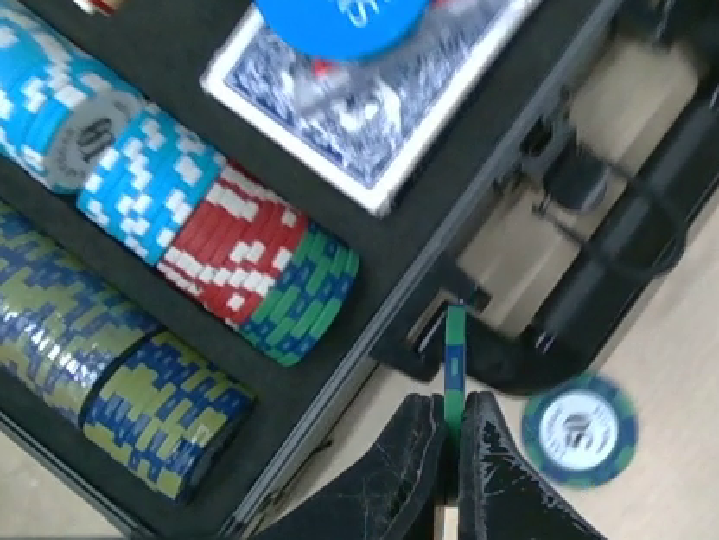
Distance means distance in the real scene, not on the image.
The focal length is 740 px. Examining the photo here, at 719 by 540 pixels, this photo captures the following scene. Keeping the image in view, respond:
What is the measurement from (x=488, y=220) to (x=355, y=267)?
6.4cm

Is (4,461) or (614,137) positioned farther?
(4,461)

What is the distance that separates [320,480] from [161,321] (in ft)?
0.274

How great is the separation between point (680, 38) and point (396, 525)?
0.604 feet

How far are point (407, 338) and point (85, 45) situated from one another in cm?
13.2

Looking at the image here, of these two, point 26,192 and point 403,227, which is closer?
point 403,227

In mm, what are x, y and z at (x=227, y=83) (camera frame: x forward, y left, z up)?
(223, 36, 53)

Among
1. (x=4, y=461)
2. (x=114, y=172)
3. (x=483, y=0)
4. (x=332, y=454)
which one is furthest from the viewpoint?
(x=4, y=461)

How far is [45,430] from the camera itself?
0.241 metres

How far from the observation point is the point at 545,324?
9.02 inches

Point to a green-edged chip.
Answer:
(453, 366)

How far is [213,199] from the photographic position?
0.217 m

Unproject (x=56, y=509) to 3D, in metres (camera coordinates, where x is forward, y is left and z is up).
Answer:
(0.299, 0.111, -0.090)

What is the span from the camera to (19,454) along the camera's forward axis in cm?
30.4

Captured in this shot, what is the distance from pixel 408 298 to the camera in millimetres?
213

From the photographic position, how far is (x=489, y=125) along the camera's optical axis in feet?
0.683

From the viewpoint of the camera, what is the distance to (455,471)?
104 mm

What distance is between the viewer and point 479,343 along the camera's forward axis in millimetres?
221

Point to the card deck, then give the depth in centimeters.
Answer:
[443,70], 20.6 centimeters
